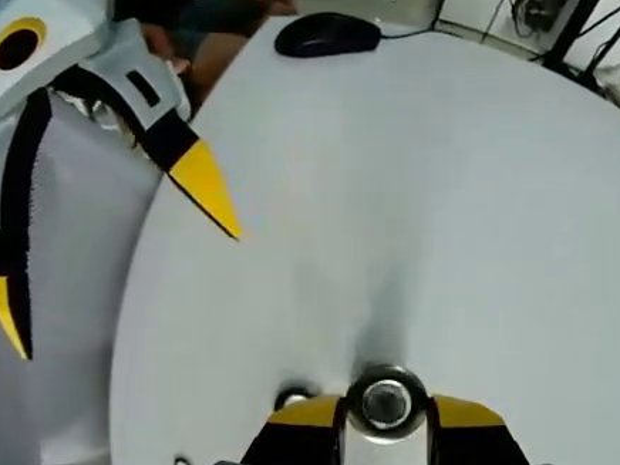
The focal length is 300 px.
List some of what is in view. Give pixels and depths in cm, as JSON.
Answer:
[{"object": "washer", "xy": [387, 377], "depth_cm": 11.3}]

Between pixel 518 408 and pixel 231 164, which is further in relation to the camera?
pixel 231 164

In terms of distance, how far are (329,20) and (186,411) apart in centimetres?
37.7

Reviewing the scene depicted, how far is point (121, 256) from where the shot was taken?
0.791 ft

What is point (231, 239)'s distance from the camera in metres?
0.221

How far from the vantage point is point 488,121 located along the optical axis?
22.7cm

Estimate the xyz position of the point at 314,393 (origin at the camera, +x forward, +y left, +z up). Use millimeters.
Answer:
(175, 0, -102)

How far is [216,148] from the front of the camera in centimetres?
25.5

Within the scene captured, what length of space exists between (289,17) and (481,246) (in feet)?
1.180

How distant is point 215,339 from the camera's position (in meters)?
0.198

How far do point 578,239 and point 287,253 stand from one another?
0.237 metres

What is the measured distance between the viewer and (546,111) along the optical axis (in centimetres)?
22.5

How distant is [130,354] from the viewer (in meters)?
0.205

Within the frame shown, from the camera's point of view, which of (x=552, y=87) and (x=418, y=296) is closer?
(x=418, y=296)

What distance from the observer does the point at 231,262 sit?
0.215m

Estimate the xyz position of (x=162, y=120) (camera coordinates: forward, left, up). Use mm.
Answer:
(120, 69, 52)

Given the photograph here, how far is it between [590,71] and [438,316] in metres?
1.938

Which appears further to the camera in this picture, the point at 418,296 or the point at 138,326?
the point at 138,326
